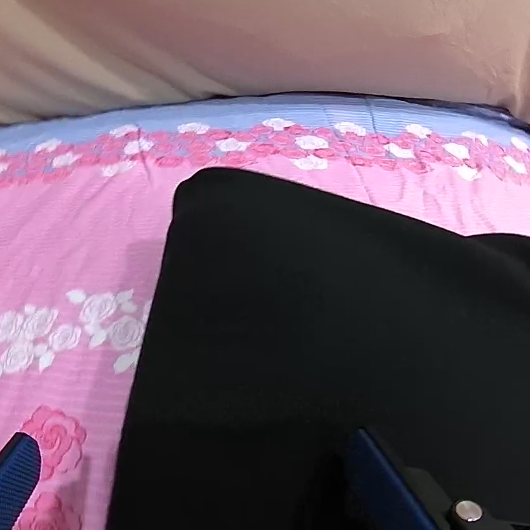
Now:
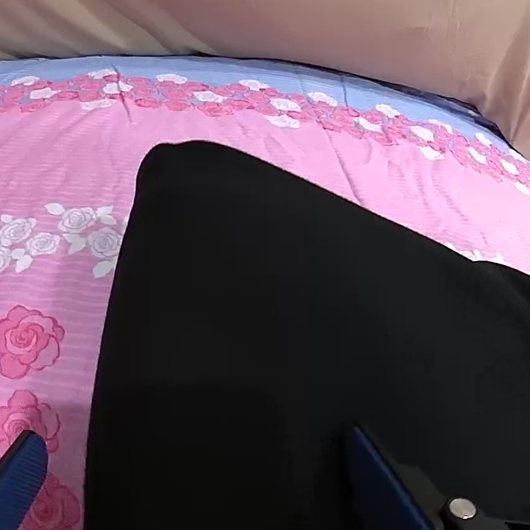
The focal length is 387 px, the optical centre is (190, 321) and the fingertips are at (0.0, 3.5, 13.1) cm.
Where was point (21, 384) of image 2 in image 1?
[46, 486]
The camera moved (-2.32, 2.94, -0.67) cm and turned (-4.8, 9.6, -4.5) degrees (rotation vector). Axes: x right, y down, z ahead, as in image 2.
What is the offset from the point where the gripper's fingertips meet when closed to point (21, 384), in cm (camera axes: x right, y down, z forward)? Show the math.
Match in image 1: (46, 486)
Lens distortion: too large to triangulate
Depth ≈ 15.5 cm
Right of the camera ≈ -7.4 cm
Down from the camera ≈ 2.7 cm
Offset = (right, down, depth) - fingertips = (-7.4, 2.7, 15.5) - (0.0, 3.5, 13.1) = (-7.4, -0.8, 2.4) cm
Between the fingers? no
